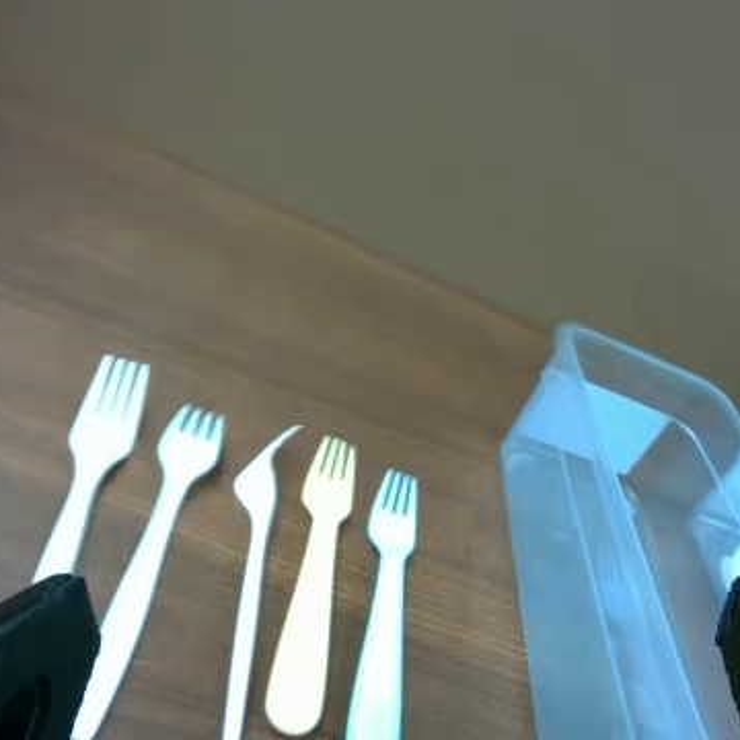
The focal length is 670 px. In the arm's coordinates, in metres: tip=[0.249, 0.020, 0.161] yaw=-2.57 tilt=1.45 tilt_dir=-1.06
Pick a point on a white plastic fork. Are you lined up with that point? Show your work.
White plastic fork: at (105, 430)
Going straight down, the gripper lands: below the image
Error right in the image ≈ -0.085 m
Error up in the image ≈ 0.191 m
Image right, in the arm's axes = (cos(yaw), sin(yaw)) = (cos(-2.57), sin(-2.57)) = (-0.841, -0.541)
Image up, in the arm's axes = (-sin(yaw), cos(yaw)) = (0.541, -0.841)
Move = error right × image right + error up × image up = -0.085 × (-0.841, -0.541) + 0.191 × (0.541, -0.841) = (0.175, -0.115) m
New position = tip + move = (0.249, 0.020) + (0.175, -0.115) = (0.424, -0.095) m
Length of the move = √(0.175² + (-0.115)²) = 0.209 m
Lined up (within 0.02 m)? 0.209 ≥ 0.02, so no
